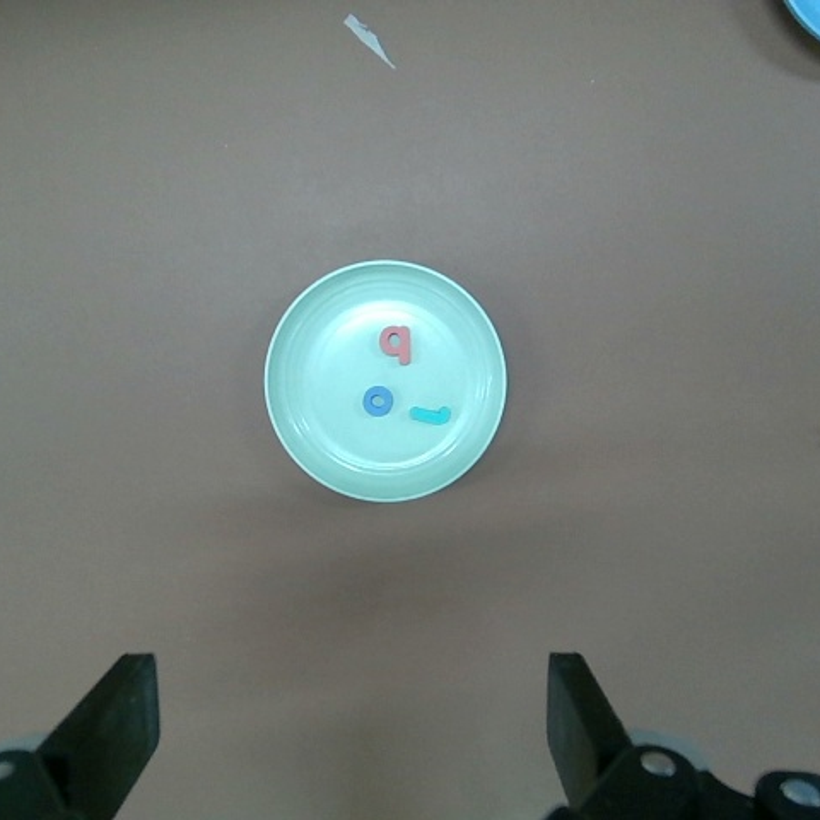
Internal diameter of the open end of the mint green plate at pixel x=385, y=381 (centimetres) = 18.6
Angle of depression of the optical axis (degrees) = 82
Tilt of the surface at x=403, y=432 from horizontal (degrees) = 3
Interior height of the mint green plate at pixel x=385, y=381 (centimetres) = 2.1
